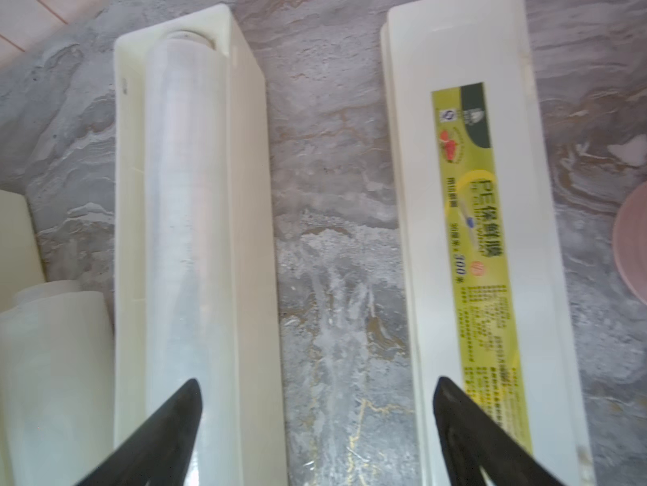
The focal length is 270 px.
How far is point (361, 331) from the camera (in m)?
0.204
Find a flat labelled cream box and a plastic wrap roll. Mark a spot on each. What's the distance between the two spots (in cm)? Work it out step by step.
Flat labelled cream box: at (472, 209), depth ≈ 17.0 cm
Plastic wrap roll: at (187, 209), depth ≈ 16.5 cm
Offset across the image ≈ 17.6 cm
Depth offset = 17.0 − 16.5 = 0.5 cm
Straight-line distance = √(offset across the image² + depth offset²) = √(17.6² + 0.5²) = 17.6 cm
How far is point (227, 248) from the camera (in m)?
0.167
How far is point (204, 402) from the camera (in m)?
0.153
